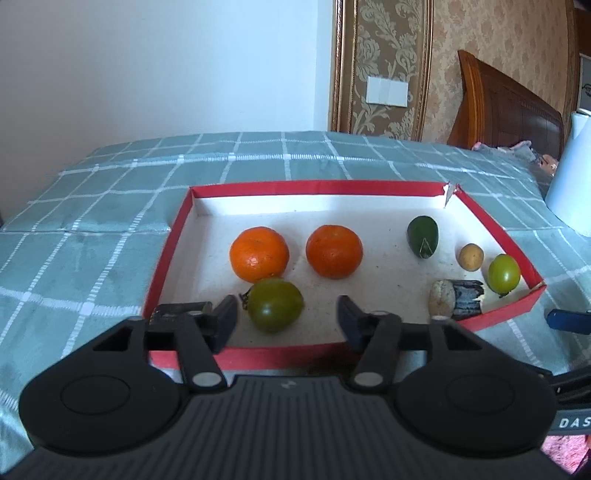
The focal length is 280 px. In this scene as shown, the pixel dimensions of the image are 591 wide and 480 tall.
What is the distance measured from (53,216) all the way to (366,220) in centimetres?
41.0

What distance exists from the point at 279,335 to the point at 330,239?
0.079 meters

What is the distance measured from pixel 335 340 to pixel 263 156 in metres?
0.342

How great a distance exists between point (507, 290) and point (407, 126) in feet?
2.751

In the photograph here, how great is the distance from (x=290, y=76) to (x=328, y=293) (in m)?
0.743

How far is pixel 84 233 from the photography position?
0.252 metres

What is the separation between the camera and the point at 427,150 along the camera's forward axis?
539mm

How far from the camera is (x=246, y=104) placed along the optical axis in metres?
0.745

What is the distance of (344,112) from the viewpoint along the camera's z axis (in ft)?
2.492

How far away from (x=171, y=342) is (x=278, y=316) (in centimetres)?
8.1

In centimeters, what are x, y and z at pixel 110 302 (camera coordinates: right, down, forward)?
(-14.1, 5.5, 18.1)

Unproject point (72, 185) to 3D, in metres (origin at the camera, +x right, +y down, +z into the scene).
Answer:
(-0.368, -0.081, 0.361)

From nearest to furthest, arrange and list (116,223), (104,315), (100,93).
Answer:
(104,315), (116,223), (100,93)

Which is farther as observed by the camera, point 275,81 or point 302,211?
point 275,81

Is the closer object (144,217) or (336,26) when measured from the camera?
(144,217)

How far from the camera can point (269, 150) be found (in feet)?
1.528

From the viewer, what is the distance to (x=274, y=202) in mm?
286

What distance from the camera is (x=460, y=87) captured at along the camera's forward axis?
888mm

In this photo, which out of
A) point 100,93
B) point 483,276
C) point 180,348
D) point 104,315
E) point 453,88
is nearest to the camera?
point 180,348

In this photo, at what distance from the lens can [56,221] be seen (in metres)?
0.270

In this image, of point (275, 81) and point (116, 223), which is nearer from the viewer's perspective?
point (116, 223)

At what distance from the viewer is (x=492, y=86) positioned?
0.835 meters

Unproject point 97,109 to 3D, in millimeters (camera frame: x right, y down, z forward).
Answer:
(-549, -358, 593)
